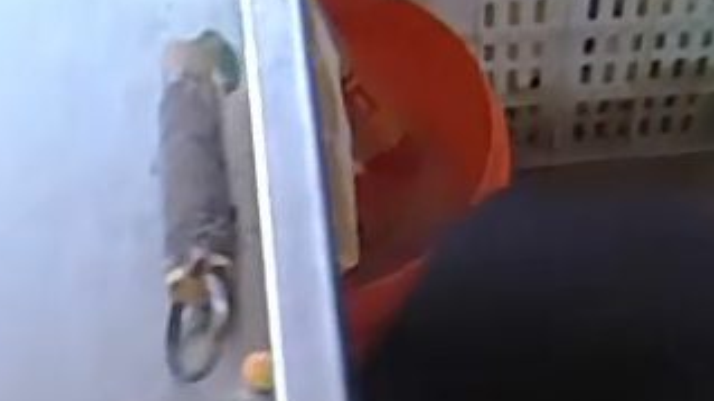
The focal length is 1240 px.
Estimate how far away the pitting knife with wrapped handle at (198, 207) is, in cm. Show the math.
Opposite edges: (195, 35), (200, 380)
True size ≈ 13.2 cm
Size in pixels = √((200 - 195)² + (380 - 35)²) = 345 px
Distance = focal length · true size / size in pixels = 1240 · 13.2 / 345 = 47.4 cm
